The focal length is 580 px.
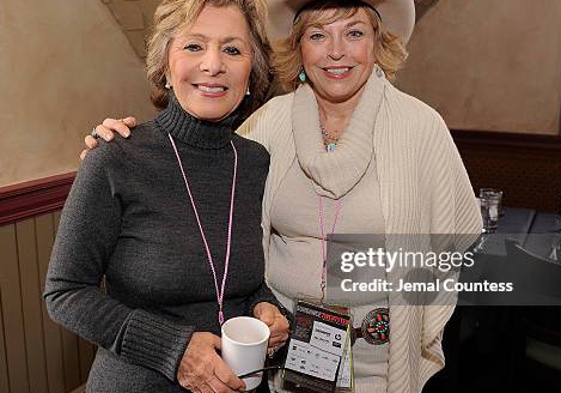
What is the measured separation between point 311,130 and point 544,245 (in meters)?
1.69

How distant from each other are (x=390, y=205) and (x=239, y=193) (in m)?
0.42

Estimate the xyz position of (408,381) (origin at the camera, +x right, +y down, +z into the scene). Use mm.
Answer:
(326, 471, 1511)

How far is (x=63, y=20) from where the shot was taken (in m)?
2.50

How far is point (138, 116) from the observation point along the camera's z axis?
3014 mm

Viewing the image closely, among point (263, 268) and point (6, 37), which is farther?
point (6, 37)

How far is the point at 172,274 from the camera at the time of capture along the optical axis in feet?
3.85

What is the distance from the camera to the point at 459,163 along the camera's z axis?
5.43 ft

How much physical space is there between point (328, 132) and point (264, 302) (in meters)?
0.58

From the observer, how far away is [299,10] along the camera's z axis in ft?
5.70

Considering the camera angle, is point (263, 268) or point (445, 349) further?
point (445, 349)

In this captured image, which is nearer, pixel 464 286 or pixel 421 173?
pixel 421 173

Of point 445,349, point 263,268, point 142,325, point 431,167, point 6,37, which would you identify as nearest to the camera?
point 142,325

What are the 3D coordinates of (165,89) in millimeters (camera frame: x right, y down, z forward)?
(-273, -255, 1376)

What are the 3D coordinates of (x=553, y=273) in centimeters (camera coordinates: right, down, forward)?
(98, 28, 214)

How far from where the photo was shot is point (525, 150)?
160 inches

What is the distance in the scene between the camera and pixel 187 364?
3.64 ft

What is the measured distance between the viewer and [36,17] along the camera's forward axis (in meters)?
2.37

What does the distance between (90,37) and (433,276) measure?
6.22 feet

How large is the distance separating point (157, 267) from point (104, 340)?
0.56 feet

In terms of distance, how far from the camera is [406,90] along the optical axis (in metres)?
4.39

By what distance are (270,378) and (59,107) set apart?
1.60 metres

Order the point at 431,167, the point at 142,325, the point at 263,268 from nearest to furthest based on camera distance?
the point at 142,325 → the point at 263,268 → the point at 431,167
